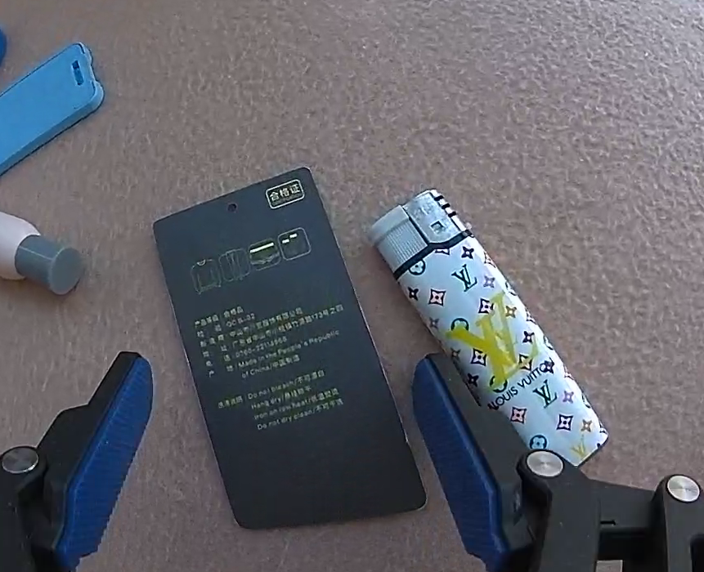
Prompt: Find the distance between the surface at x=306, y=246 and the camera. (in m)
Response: Around 0.138 meters.

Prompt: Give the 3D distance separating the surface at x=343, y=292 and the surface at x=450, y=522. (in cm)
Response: Approximately 6.8 centimeters.

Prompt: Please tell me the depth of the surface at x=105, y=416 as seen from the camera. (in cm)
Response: 8.8 centimeters, roughly.

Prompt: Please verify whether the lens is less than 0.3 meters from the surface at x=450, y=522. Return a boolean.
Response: true

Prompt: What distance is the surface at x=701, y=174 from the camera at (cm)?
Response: Roughly 13.3 centimeters from the viewpoint.

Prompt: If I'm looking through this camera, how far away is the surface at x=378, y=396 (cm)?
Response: Close to 12.7 centimeters.

